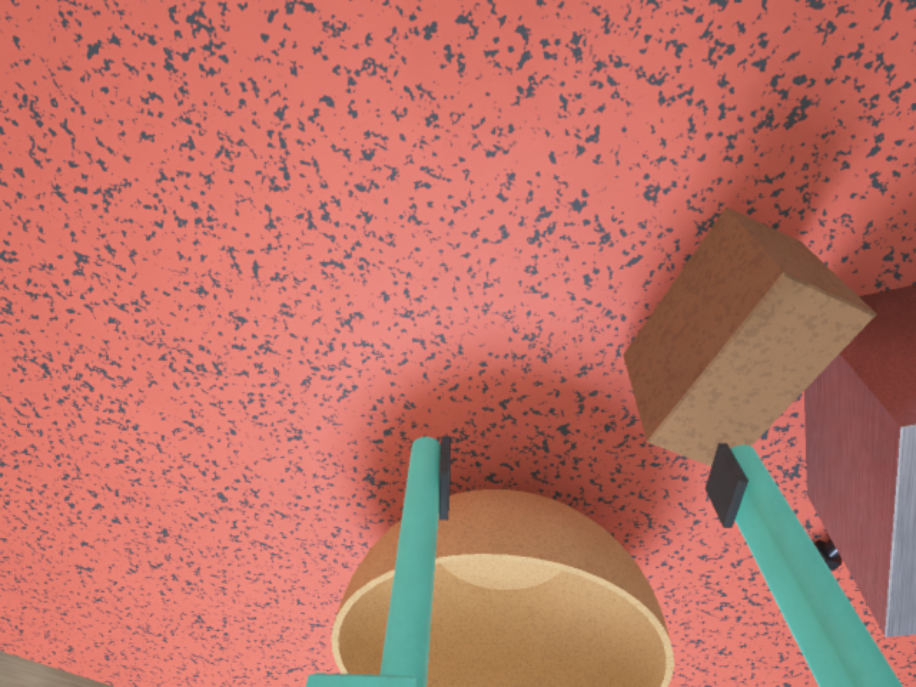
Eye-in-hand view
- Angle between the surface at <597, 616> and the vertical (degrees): 37
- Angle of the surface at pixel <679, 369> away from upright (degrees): 0
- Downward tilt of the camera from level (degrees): 57
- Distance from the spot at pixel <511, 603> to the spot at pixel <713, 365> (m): 0.210
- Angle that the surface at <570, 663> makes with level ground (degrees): 65
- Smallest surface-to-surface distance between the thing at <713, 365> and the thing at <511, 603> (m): 0.056
